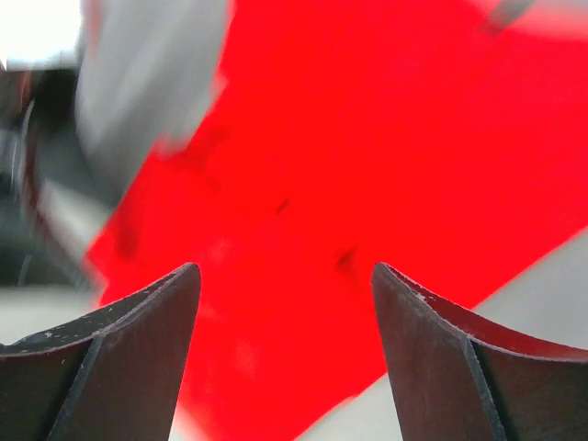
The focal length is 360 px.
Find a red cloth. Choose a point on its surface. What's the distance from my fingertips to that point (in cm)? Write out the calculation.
Where the fingertips would meet: at (284, 272), depth: about 14.9 cm
Red cloth: at (407, 137), depth: about 24.2 cm
Forward = object depth - fingertip depth = 24.2 - 14.9 = 9.3 cm
Right of the fingertips: about 8.0 cm
Down from the fingertips: about -7.8 cm
Straight-line distance = sqrt(forward^2 + right^2 + down^2) = sqrt(9.3^2 + 8.0^2 + (-7.8)^2) = 14.5 cm
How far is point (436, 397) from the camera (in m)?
0.085
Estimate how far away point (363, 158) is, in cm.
24.9
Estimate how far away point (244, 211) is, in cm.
26.3
